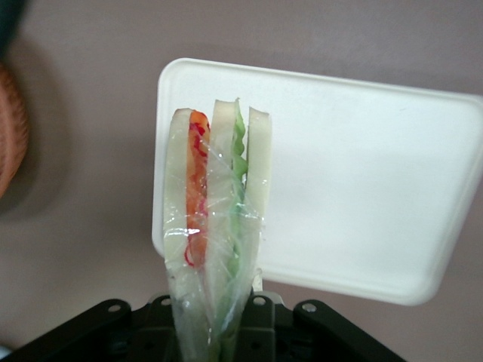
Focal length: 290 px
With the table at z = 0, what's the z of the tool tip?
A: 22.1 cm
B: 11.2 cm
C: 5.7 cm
A: 22.1 cm
